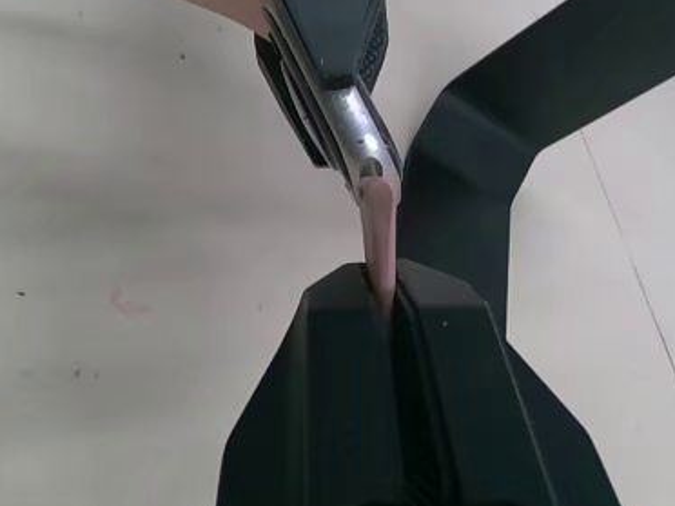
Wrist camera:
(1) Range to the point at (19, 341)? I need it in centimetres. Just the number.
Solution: 17.7
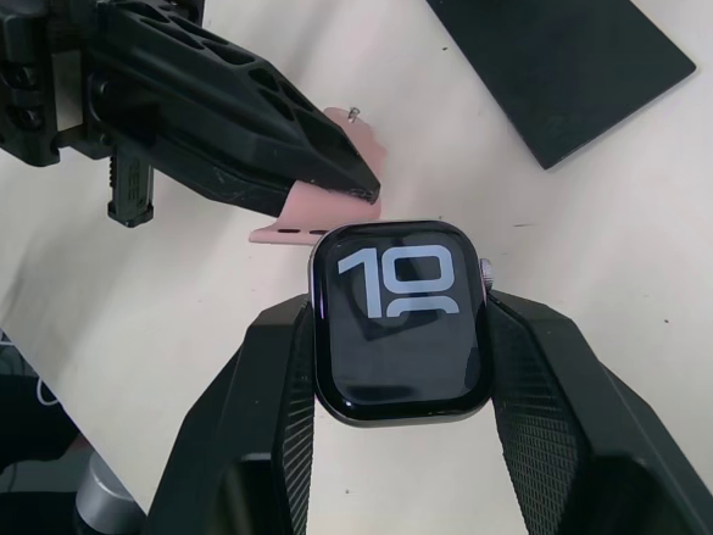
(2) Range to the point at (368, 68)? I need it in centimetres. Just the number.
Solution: 23.5
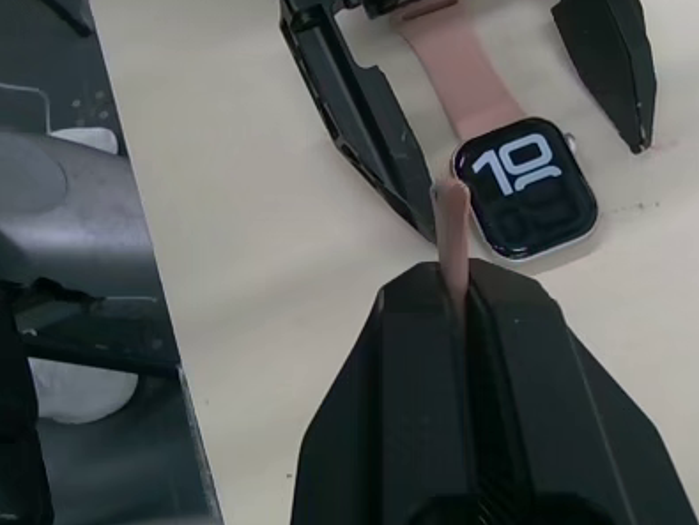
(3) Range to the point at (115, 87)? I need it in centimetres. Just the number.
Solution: 24.7
